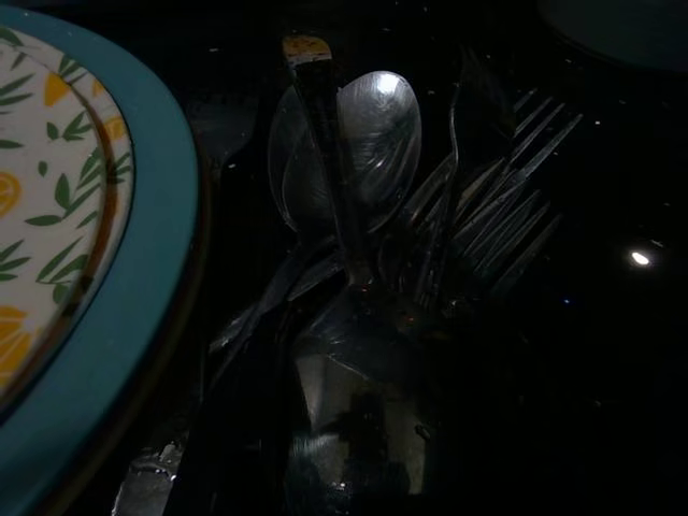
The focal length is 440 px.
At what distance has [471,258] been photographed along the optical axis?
114 mm

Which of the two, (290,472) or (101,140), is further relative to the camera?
(101,140)

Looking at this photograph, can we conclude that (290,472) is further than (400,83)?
No

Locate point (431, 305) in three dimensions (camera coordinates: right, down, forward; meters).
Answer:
(0.019, 0.011, 0.098)

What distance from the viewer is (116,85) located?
0.13 metres

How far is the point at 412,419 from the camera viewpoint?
2.86 inches

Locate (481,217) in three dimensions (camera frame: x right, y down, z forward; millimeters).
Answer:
(37, -11, 120)

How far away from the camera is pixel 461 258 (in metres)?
0.11

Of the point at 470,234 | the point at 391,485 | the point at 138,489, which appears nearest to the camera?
the point at 391,485

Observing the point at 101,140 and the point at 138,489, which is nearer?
the point at 138,489

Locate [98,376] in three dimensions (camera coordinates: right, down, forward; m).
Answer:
(-0.047, 0.023, 0.083)

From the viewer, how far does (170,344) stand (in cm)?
9.5

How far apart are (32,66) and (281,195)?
9.0 centimetres

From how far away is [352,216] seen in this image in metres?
0.10

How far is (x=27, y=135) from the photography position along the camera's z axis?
0.390ft

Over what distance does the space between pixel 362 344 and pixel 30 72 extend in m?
0.13

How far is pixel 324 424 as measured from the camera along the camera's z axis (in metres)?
0.07

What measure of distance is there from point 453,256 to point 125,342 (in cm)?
7.8

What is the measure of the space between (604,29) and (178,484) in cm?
27.2

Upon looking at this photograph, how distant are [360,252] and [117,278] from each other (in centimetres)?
5.4

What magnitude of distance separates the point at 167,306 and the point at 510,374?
6.9 cm

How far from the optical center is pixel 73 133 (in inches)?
4.67

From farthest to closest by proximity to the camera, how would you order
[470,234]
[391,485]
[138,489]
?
[470,234], [138,489], [391,485]
